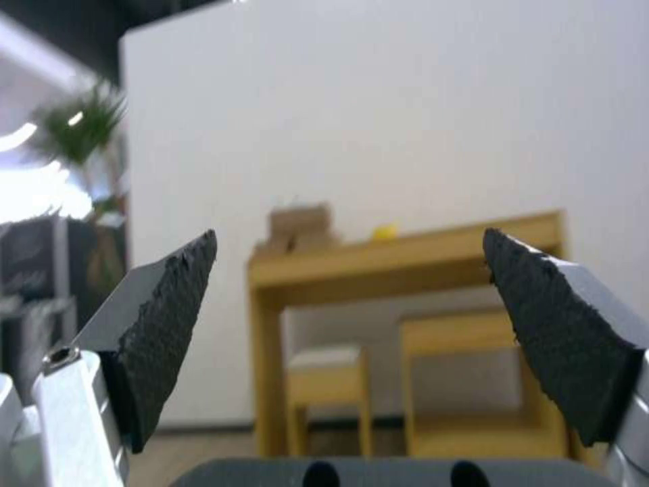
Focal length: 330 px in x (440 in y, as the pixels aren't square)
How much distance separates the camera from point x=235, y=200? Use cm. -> ~205.3 centimeters
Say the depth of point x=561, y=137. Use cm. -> ~179.2 centimeters
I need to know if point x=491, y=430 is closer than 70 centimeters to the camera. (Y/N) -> N
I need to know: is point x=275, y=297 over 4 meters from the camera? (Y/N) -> N
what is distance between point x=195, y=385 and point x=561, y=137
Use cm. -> ~239.1 centimeters
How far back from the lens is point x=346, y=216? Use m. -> ~1.953 meters
